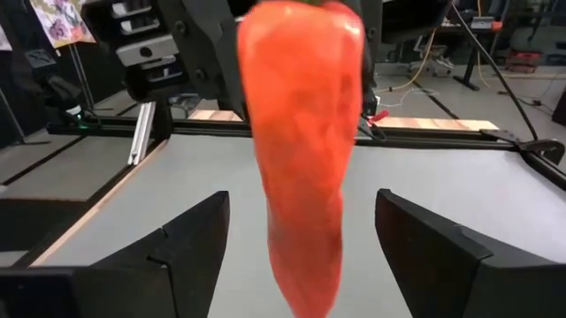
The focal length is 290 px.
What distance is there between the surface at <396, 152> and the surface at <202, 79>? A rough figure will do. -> Looks like 49 centimeters.
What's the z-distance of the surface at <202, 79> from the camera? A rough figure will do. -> Approximately 15 centimeters.
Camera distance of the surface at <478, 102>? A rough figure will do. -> Around 320 centimeters.
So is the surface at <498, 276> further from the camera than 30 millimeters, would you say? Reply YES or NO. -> YES
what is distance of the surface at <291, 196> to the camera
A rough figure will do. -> I'd estimate 9 centimeters.
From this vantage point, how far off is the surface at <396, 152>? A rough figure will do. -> Somewhere near 56 centimeters.
